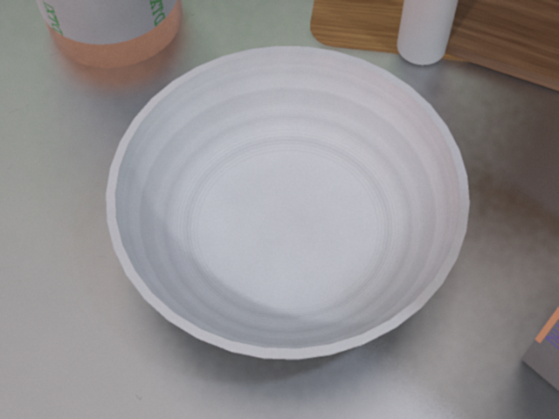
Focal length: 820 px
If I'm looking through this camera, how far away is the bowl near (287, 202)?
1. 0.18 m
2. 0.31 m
2
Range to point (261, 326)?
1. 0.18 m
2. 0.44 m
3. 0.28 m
3
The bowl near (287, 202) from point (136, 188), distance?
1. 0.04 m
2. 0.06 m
2
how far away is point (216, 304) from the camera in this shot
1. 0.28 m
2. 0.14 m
1
